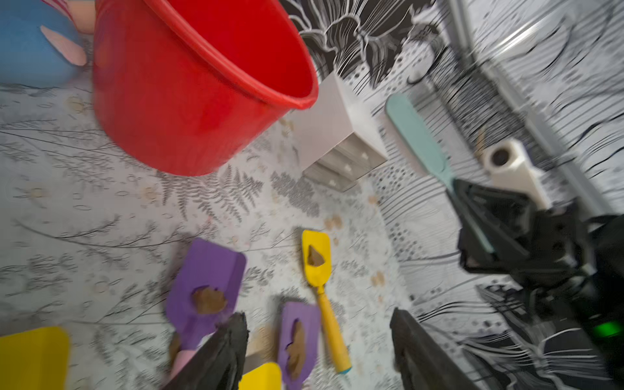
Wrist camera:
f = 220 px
Compared with panning left, does panning the camera right carry less or more chance of the purple trowel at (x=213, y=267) blocking the middle of the view?
Answer: less
Moving the purple trowel away from the photo's centre by pulling: which side is the puller on, left or right?
Answer: left
